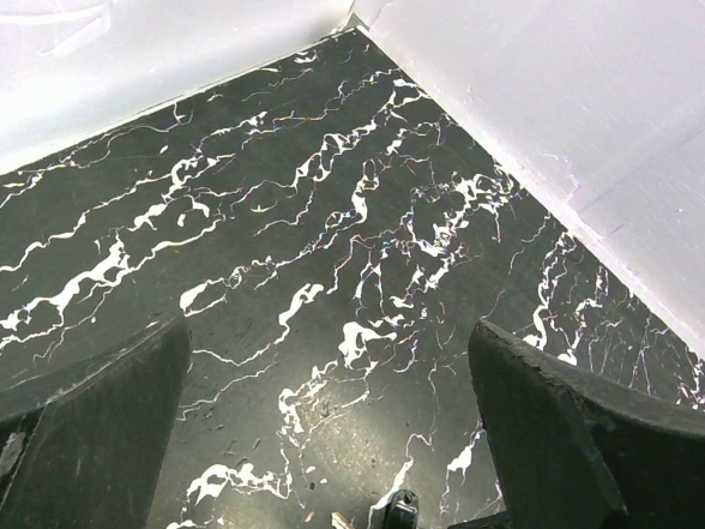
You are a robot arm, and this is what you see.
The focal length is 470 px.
Between the point at (x=52, y=352) and the point at (x=634, y=26), how much farther out is the latter? Answer in millimeters.
Answer:
Approximately 213 mm.
what's the real distance the point at (x=101, y=205) to the point at (x=52, y=352)
Answer in millimeters.
Answer:
Approximately 113 mm.
Of the point at (x=439, y=223) and the point at (x=96, y=502), which has the smaller depth?
Answer:
The point at (x=96, y=502).
What depth does the camera see the point at (x=101, y=205) at? Answer in millimeters.
Answer:
Approximately 334 mm.
Depth estimate for the point at (x=107, y=90), please. Answer in millimeters.
Answer:
Approximately 376 mm.
Range to the point at (x=404, y=242)? Answer in millimeters.
Answer:
Approximately 456 mm.
Any idea how far the point at (x=634, y=26) is from the point at (x=404, y=242)? Answer in millimeters.
Answer:
Approximately 324 mm.
